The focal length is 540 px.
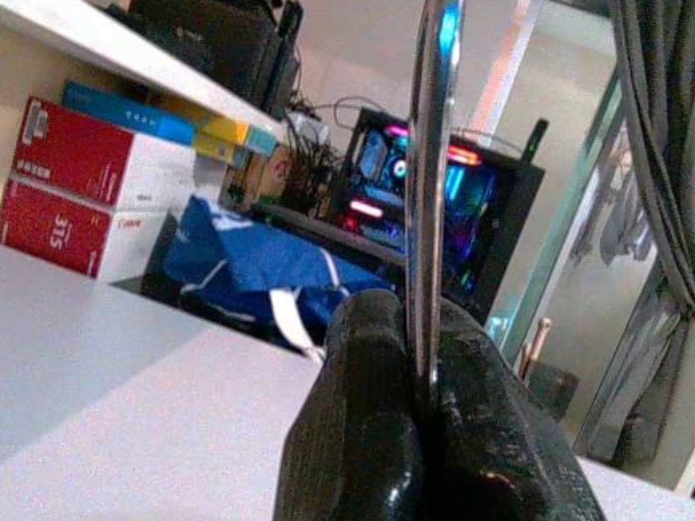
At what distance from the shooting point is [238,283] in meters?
0.788

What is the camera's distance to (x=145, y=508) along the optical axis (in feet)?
1.130

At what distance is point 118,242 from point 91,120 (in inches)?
6.54

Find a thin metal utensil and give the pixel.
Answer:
(437, 112)

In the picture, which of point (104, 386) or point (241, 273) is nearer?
point (104, 386)

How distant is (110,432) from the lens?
0.413 metres

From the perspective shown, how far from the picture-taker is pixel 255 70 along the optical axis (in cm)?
97.6

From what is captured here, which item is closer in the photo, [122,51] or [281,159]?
[122,51]

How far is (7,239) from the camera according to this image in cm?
74.8

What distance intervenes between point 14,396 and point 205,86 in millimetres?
485

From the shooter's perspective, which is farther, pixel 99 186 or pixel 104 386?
pixel 99 186

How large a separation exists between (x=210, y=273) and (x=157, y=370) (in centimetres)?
30.4

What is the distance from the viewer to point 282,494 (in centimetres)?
6.0

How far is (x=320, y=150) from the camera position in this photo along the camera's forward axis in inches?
53.55

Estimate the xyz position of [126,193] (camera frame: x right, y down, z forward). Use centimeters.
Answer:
(-30.2, -9.2, 74.7)

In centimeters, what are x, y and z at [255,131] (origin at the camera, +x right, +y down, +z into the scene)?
(-15.2, -21.3, 90.6)

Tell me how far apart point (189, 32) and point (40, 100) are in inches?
12.17

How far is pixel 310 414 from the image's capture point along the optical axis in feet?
0.212
